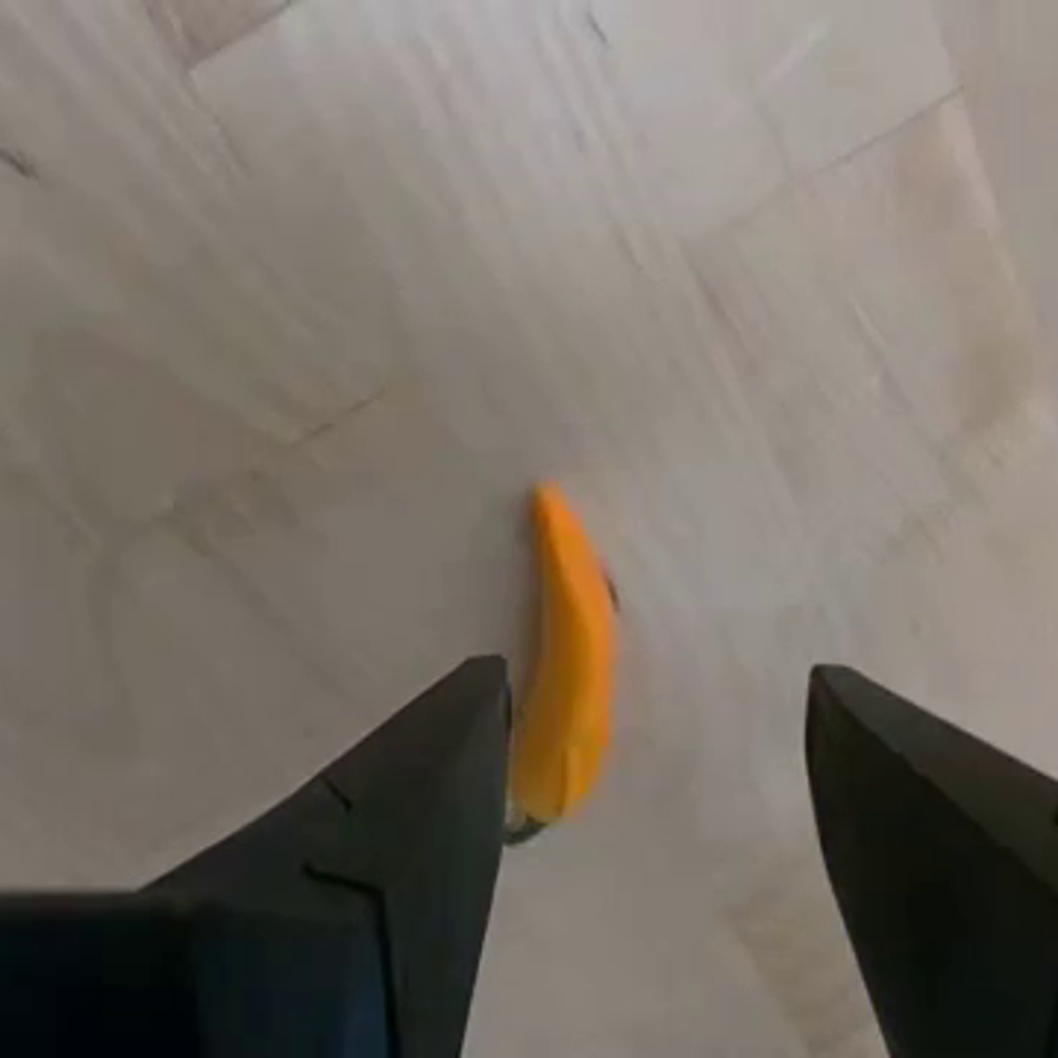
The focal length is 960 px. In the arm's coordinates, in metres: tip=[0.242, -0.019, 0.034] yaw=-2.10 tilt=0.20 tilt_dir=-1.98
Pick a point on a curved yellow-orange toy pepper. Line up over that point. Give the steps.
Curved yellow-orange toy pepper: pixel (562, 733)
Where the gripper would land: (598, 574)
Offset right in the image ≈ -0.005 m
Offset up in the image ≈ -0.026 m
Image right, in the arm's axes = (cos(yaw), sin(yaw)) = (cos(-2.10), sin(-2.10)) = (-0.505, -0.863)
Image up, in the arm's axes = (-sin(yaw), cos(yaw)) = (0.863, -0.505)
Move = offset right · image right + offset up · image up = -0.005 · (-0.505, -0.863) + (-0.026) · (0.863, -0.505) = (-0.020, 0.017) m
Target = tip + move = (0.242, -0.019) + (-0.020, 0.017) = (0.222, -0.002) m
Distance to move = √((-0.020)² + 0.017²) = 0.026 m
Already lined up (within 0.02 m)? 0.026 ≥ 0.02, so no
